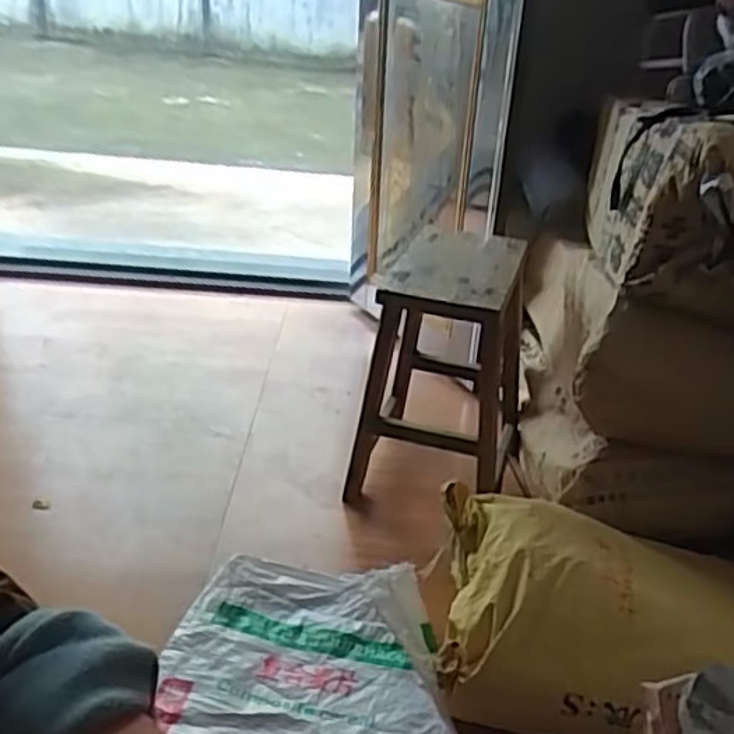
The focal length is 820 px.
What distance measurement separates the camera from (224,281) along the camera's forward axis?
2919mm

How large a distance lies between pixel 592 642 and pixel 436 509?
0.697 metres

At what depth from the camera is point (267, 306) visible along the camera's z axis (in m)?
2.799

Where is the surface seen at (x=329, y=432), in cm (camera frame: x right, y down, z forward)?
(-9.3, 17.4, 206.1)

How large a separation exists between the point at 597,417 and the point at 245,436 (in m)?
0.914

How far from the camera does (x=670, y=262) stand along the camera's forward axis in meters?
1.386

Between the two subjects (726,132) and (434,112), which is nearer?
(726,132)

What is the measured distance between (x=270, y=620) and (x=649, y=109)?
1.199 meters

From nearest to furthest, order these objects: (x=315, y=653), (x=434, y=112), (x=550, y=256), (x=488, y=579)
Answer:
1. (x=488, y=579)
2. (x=315, y=653)
3. (x=550, y=256)
4. (x=434, y=112)

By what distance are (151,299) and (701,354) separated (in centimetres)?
186.5

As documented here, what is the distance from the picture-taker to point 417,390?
228.2cm

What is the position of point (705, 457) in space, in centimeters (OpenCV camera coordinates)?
(65.3, 17.9, 152.2)

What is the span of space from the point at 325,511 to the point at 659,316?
2.641 feet

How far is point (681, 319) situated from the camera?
142.2 cm

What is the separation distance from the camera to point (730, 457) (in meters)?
1.507

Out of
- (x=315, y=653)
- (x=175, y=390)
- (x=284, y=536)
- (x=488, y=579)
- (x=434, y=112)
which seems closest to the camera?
(x=488, y=579)

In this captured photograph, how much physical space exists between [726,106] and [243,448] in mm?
1278

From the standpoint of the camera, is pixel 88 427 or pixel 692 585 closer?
pixel 692 585

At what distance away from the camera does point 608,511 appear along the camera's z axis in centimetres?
153.3

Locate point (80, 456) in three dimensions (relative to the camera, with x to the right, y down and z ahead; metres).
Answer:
(-0.689, 0.226, 2.012)

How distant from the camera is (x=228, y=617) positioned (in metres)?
1.466

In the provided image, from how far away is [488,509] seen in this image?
4.710ft
